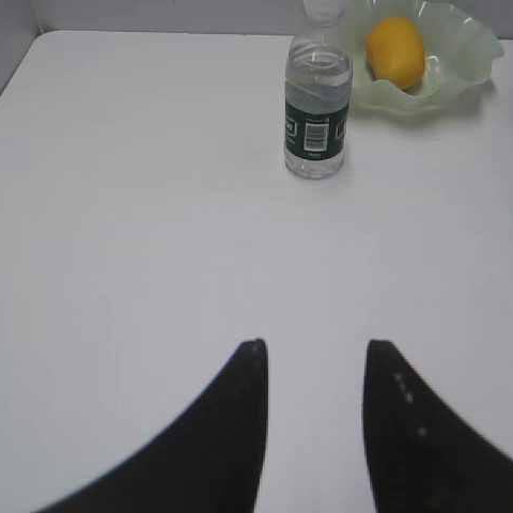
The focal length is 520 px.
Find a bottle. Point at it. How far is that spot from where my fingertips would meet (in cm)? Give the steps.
Where the fingertips would meet: at (313, 374), depth ≈ 12.0 cm
Bottle: at (319, 64), depth ≈ 43.2 cm
Forward = object depth − fingertip depth = 43.2 − 12.0 = 31.2 cm
Right of the fingertips ≈ 1.0 cm
Down from the fingertips ≈ -17.2 cm
Straight-line distance = √(forward² + right² + down²) = √(31.2² + 1.0² + (-17.2)²) = 35.6 cm
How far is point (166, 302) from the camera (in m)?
0.404
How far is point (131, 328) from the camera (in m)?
0.388
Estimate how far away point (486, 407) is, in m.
0.359
